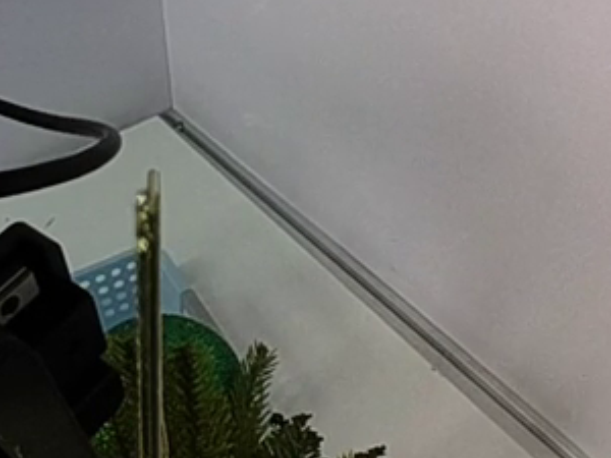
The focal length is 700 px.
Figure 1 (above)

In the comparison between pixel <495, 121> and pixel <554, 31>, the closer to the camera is pixel <554, 31>.
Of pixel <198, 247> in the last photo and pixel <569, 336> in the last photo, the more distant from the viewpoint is pixel <198, 247> in the last photo.
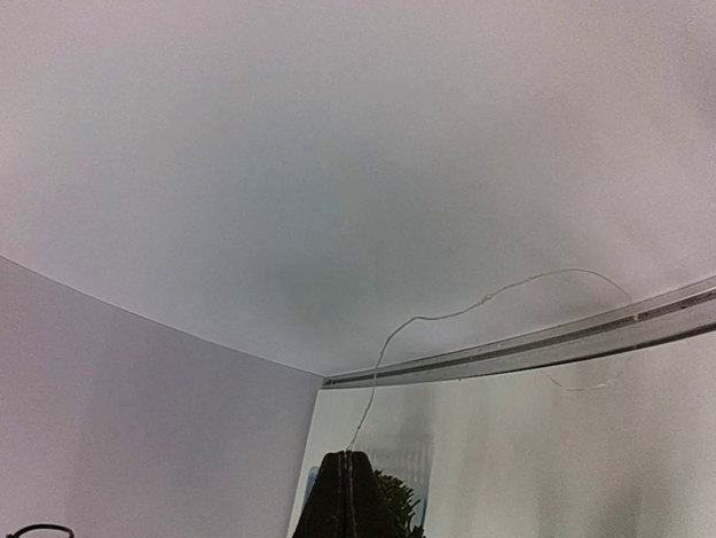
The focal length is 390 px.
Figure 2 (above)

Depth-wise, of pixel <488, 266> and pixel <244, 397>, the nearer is pixel <488, 266>.
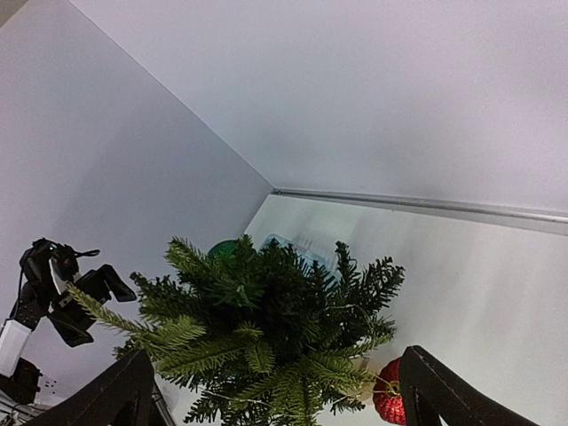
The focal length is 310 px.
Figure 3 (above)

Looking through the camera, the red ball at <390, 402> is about seven inches away.
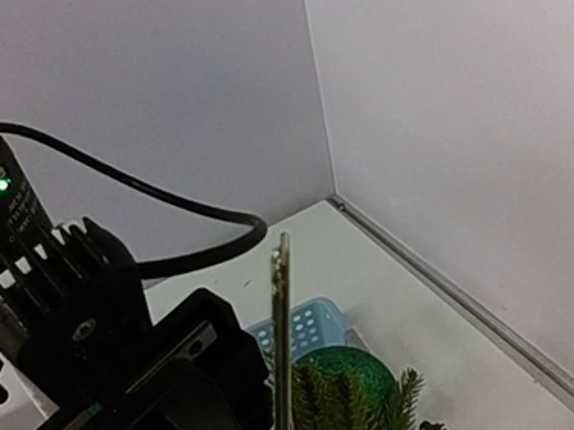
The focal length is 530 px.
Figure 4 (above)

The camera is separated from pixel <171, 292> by thirty-one inches.
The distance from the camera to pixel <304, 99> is thirty-one inches.
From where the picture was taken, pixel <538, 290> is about twenty-two inches away.
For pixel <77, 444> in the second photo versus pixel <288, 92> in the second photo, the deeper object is pixel <77, 444> in the second photo.
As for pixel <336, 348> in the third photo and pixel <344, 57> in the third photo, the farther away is pixel <344, 57> in the third photo.
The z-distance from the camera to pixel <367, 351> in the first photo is twenty-five inches.
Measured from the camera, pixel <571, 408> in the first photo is twenty-three inches away.
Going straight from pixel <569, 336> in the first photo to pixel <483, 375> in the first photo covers four inches.
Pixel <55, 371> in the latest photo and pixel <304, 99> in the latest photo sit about twenty-eight inches from each other.
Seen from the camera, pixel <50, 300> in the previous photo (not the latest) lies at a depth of sixteen inches.
